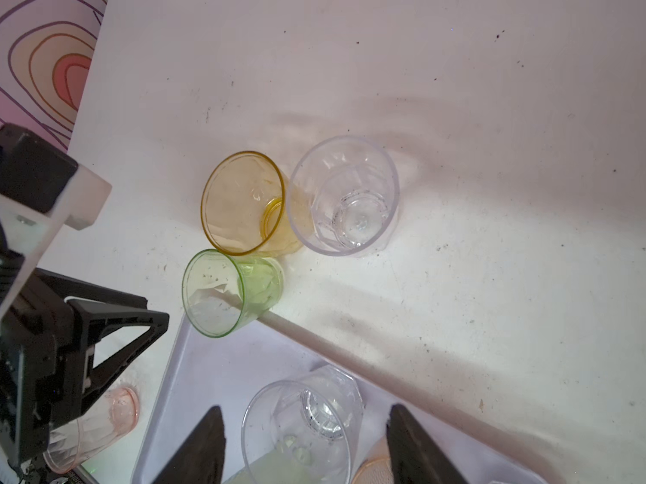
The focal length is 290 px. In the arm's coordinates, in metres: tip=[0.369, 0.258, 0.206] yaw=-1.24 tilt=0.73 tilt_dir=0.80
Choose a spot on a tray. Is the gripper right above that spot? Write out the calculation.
Tray: at (219, 371)
Where the gripper would land: (383, 351)
Error right in the image: about -0.186 m
Error up in the image: about -0.031 m
Image right, in the arm's axes = (cos(yaw), sin(yaw)) = (cos(-1.24), sin(-1.24)) = (0.325, -0.946)
Image up, in the arm's axes = (-sin(yaw), cos(yaw)) = (0.946, 0.325)
Move = error right * image right + error up * image up = -0.186 * (0.325, -0.946) + (-0.031) * (0.946, 0.325) = (-0.090, 0.166) m
Target = tip + move = (0.369, 0.258) + (-0.090, 0.166) = (0.279, 0.424) m
Distance to move = sqrt((-0.090)^2 + 0.166^2) = 0.189 m
Lined up (within 0.02 m)? 0.189 >= 0.02, so no
